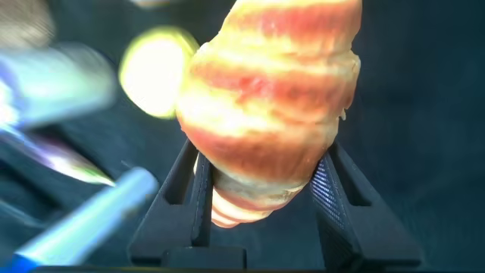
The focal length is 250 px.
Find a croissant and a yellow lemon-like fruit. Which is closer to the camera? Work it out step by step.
Croissant: at (268, 88), depth ≈ 7.4 cm
Yellow lemon-like fruit: at (161, 51), depth ≈ 20.4 cm
Comparison: 7.4 < 20.4
Closer: croissant
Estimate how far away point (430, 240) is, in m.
0.244
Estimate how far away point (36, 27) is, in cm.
26.7
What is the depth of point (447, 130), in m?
0.206
